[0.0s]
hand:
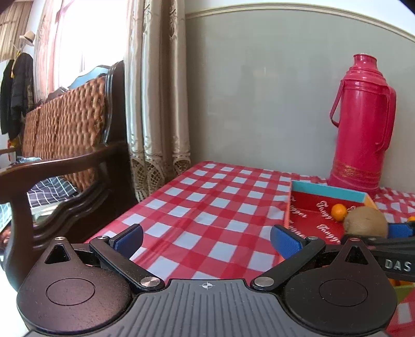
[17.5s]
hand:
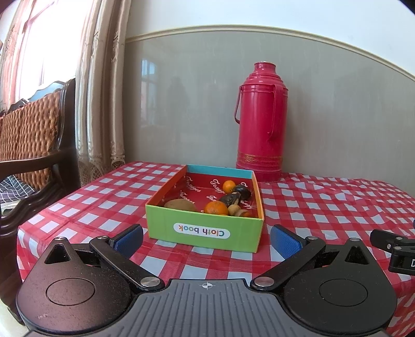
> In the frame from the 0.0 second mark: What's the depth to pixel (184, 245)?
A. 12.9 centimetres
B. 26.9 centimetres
B
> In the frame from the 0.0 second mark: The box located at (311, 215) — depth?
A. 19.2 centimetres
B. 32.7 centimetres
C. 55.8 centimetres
B
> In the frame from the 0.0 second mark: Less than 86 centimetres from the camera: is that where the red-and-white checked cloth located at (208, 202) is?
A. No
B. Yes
B
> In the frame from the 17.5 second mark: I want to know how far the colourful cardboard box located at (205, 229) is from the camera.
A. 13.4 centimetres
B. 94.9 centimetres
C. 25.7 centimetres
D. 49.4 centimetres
C
